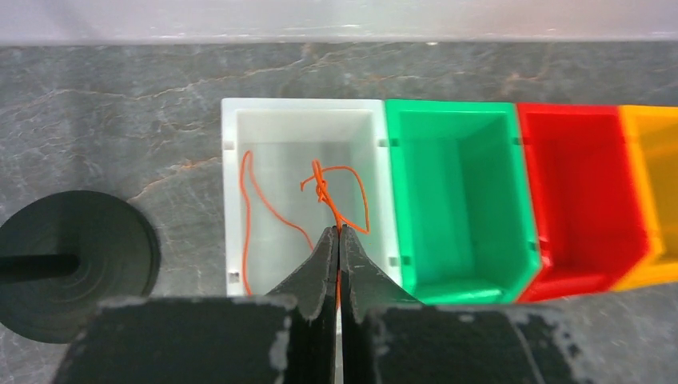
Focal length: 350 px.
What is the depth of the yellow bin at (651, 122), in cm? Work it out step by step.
True span ≈ 18.0 cm
Opposite edges: (645, 284), (652, 106)
Apparent span = √((652 − 645)² + (284 − 106)²) = 178 px
Distance from the camera = focal length × true span ÷ apparent span = 350 × 18.0 ÷ 178 = 35.4 cm
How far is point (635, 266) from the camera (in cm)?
31.9
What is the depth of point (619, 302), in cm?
38.5
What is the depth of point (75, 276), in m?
0.26
